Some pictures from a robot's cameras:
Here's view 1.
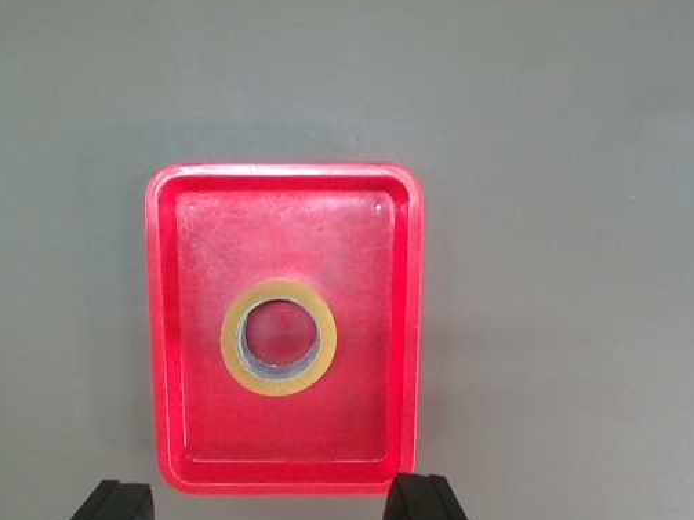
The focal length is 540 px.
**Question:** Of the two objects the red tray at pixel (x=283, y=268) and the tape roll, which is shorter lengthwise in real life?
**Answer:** the tape roll

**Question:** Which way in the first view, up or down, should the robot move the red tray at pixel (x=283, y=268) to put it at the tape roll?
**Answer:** down

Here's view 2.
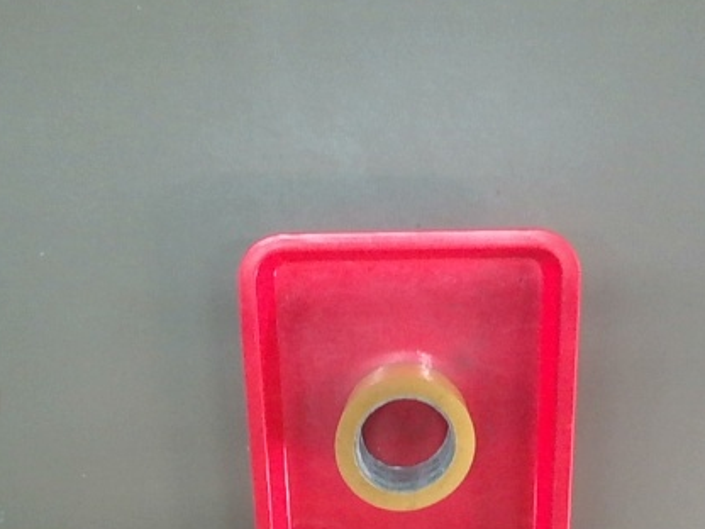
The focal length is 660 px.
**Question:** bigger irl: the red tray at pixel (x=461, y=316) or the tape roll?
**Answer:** the red tray

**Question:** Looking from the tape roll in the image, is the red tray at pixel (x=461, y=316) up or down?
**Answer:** up

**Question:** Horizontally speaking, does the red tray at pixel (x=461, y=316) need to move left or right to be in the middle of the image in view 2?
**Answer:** left

